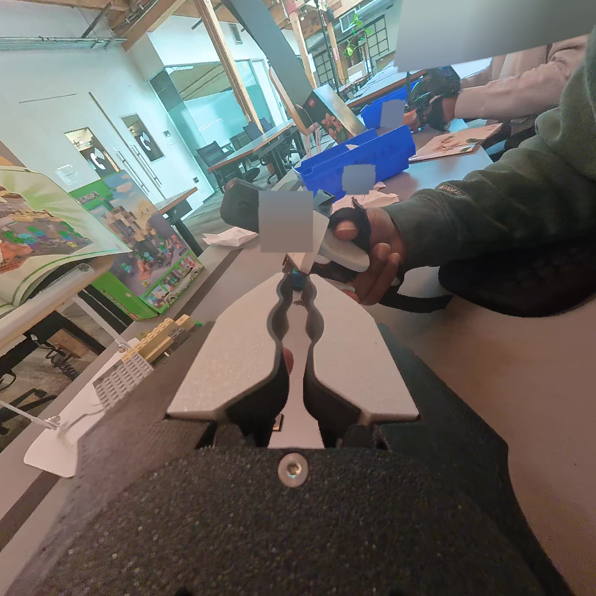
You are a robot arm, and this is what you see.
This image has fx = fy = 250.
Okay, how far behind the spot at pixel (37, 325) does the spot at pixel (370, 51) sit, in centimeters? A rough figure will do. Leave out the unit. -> 373
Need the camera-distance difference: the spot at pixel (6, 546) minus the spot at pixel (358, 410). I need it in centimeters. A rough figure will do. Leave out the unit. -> 20
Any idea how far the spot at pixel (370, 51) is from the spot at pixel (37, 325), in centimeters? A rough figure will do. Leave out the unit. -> 687
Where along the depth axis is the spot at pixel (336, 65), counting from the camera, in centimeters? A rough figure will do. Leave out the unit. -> 498
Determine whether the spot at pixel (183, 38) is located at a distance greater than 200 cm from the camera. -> Yes.
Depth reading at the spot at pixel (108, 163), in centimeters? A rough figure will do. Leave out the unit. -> 426
